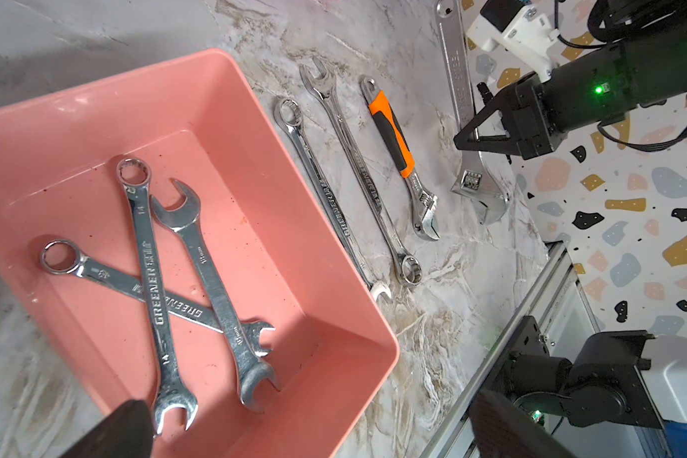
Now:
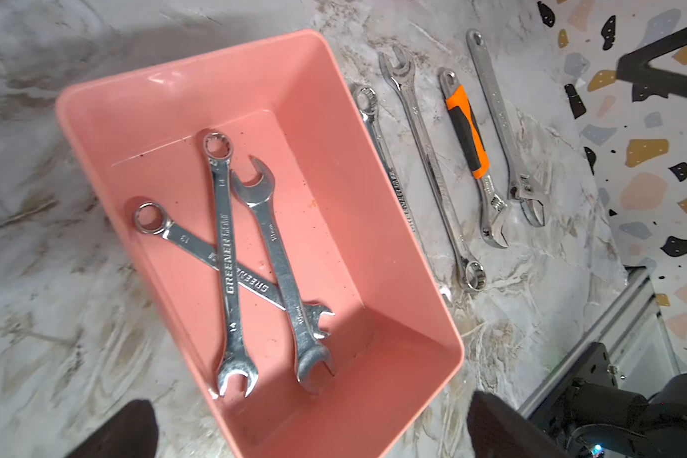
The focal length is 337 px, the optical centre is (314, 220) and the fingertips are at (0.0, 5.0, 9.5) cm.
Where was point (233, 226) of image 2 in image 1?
[158, 253]
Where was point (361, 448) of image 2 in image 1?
out of view
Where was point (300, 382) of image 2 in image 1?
[245, 404]
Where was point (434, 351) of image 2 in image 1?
[373, 349]
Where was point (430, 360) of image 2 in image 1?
[370, 359]
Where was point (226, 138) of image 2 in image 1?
[143, 163]
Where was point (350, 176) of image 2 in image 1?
[275, 190]
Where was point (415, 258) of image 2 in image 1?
[345, 263]
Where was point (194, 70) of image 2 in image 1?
[98, 95]
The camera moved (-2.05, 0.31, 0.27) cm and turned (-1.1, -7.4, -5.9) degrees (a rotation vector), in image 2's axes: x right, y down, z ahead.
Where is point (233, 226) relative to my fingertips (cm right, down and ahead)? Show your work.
Match in image 1: (158, 253)
Lens distortion: small
Without the rotation = (158, 253) rotated by (1.1, 7.4, 5.9) degrees = (206, 232)
Disparity in x = 206 - 233 = -27 px
Pixels from centre = 206 - 314 = -108 px
Depth = (focal length · move right - pixels from centre · move ahead) / disparity = (337 · (-2.05) - (-108) · 0.27) / (-27) = (-690.85 - (-29.16)) / (-27) = -661.69 / (-27) = 24.5 cm
Right of the camera = (x - centre x) · depth / focal length = (233 - 314) · 24.5 / 337 = -5.9 cm
Down from the camera = (y - centre y) · depth / focal length = (226 - 220) · 24.5 / 337 = 0.4 cm
Offset = (right, down, depth) - fingertips = (-5.9, 0.4, 24.5) - (0.0, 5.0, 9.5) = (-5.9, -4.6, 15.0) cm
Between the fingers? no
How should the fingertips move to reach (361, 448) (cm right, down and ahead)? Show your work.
Match in image 1: out of view, so can't triangulate
Estimated depth ≈ 20.8 cm
Right of the camera ≈ 2.9 cm
Down from the camera ≈ 13.1 cm
Offset = (right, down, depth) - fingertips = (2.9, 13.1, 20.8) - (0.0, 5.0, 9.5) = (2.9, 8.1, 11.3) cm
Between the fingers? no
